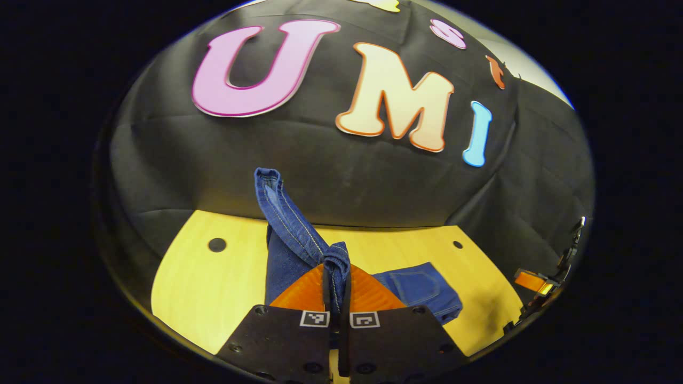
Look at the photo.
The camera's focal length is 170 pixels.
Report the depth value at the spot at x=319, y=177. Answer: 16.4 inches
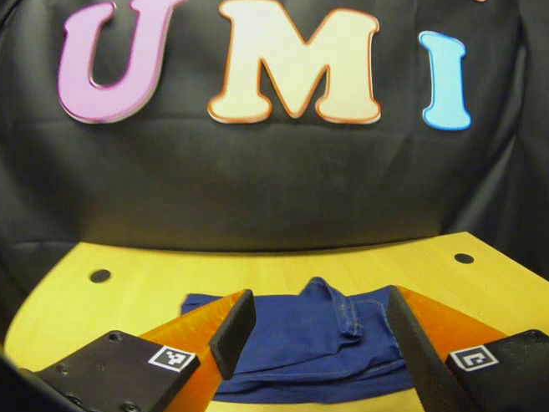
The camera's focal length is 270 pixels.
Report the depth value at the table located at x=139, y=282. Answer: 18.8 inches
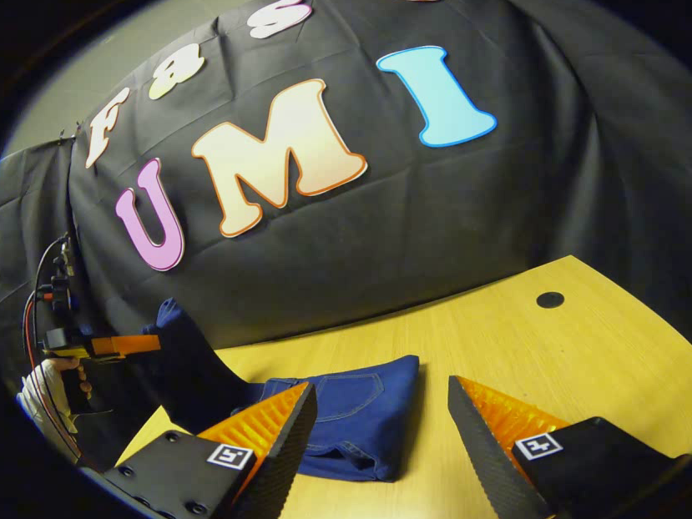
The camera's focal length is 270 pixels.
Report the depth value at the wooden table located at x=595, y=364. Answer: 8.1 inches
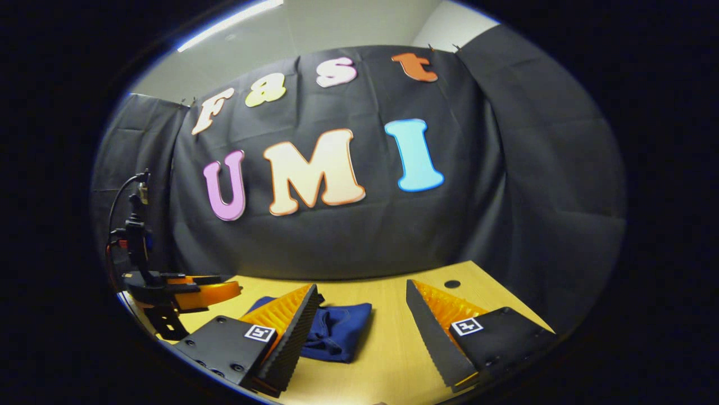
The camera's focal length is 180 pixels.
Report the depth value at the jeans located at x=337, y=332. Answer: 12.1 inches
